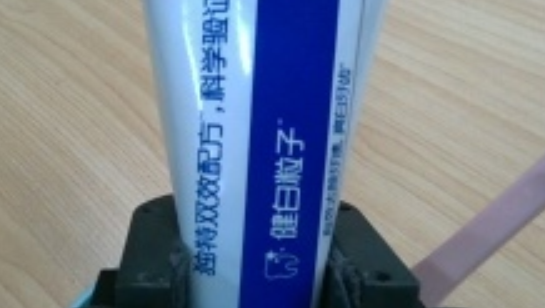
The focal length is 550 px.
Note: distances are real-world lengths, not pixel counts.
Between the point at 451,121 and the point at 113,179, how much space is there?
0.163 m

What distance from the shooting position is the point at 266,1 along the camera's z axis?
0.067 meters

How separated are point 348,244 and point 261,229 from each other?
17 millimetres

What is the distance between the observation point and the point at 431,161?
0.259 metres

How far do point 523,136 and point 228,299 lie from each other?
0.227 meters

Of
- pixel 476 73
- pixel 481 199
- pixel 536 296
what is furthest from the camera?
pixel 476 73

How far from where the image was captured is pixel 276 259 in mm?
76

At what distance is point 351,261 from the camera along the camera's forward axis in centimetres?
7.9

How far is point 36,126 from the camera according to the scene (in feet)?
0.919

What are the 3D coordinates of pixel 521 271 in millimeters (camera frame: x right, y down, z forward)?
(96, 46, 224)

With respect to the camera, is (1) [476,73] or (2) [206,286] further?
(1) [476,73]

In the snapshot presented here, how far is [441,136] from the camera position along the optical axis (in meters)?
0.269

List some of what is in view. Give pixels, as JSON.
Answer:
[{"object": "toothpaste tube", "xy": [266, 96]}]

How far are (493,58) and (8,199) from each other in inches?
10.02

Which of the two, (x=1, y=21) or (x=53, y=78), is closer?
(x=53, y=78)

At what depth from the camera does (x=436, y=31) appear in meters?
0.316

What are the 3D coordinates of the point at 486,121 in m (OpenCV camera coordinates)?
(0.099, -0.014, 0.274)

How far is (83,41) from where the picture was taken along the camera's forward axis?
32.4cm
